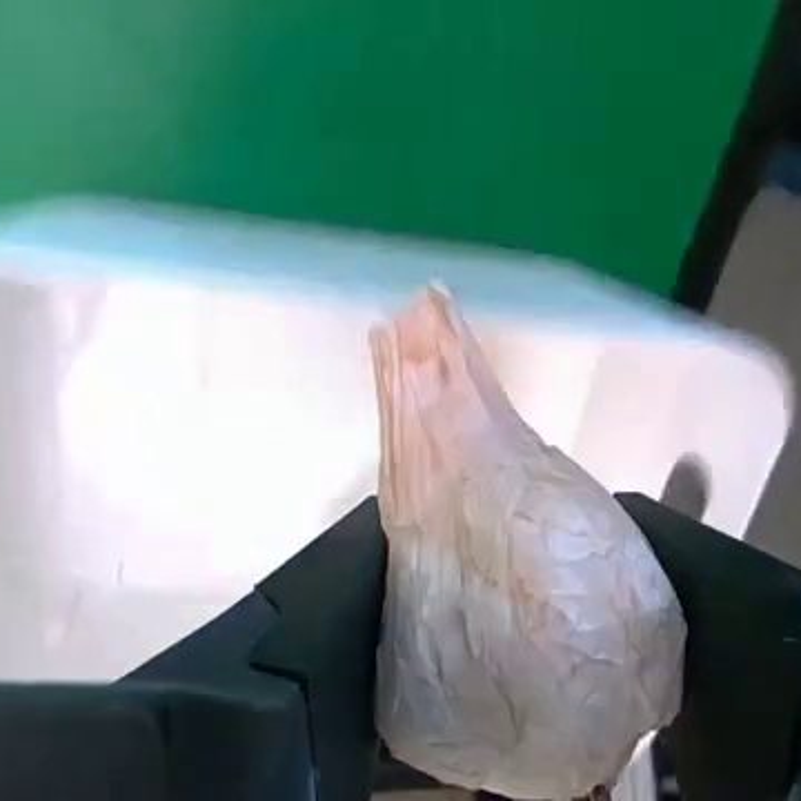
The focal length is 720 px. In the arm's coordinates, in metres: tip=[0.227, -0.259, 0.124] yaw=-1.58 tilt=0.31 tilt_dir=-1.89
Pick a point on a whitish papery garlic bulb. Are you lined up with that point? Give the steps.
Whitish papery garlic bulb: at (517, 601)
Spot straight below the gripper: (499, 534)
Gap right in the picture ~ -0.009 m, ignoring height (the point only appears right of the landing spot because of the viewpoint)
Gap up in the picture ~ 0.012 m, ignoring height (the point only appears below the landing spot because of the viewpoint)
Picture right, in the arm's axes = (cos(yaw), sin(yaw)) = (cos(-1.58), sin(-1.58)) = (-0.009, -1.000)
Picture up, in the arm's axes = (-sin(yaw), cos(yaw)) = (1.000, -0.009)
Move = gap right * picture right + gap up * picture up = -0.009 * (-0.009, -1.000) + 0.012 * (1.000, -0.009) = (0.012, 0.009) m
New position = tip + move = (0.227, -0.259) + (0.012, 0.009) = (0.239, -0.250) m
Distance to move = sqrt(0.012**2 + 0.009**2) = 0.015 m
Lined up (within 0.02 m)? 0.015 < 0.02, so yes
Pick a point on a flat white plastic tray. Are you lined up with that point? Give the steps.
Flat white plastic tray: at (163, 334)
Spot straight below the gripper: (499, 534)
Gap right in the picture ~ -0.053 m
Gap up in the picture ~ -0.006 m, ignoring height (the point only appears above the landing spot because of the viewpoint)
Picture right, in the arm's axes = (cos(yaw), sin(yaw)) = (cos(-1.58), sin(-1.58)) = (-0.009, -1.000)
Picture up, in the arm's axes = (-sin(yaw), cos(yaw)) = (1.000, -0.009)
Move = gap right * picture right + gap up * picture up = -0.053 * (-0.009, -1.000) + (-0.006) * (1.000, -0.009) = (-0.006, 0.053) m
New position = tip + move = (0.227, -0.259) + (-0.006, 0.053) = (0.221, -0.206) m
Distance to move = sqrt((-0.006)**2 + 0.053**2) = 0.053 m
Lined up (within 0.02 m)? 0.053 >= 0.02, so no
